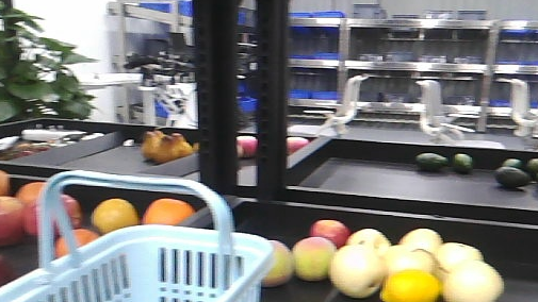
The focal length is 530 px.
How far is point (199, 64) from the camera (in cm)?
106.4
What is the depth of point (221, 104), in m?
1.111
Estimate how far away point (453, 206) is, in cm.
109.2
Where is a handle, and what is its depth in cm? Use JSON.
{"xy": [162, 184], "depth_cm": 47.6}
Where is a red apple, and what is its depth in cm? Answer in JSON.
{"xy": [1, 213], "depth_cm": 96.6}
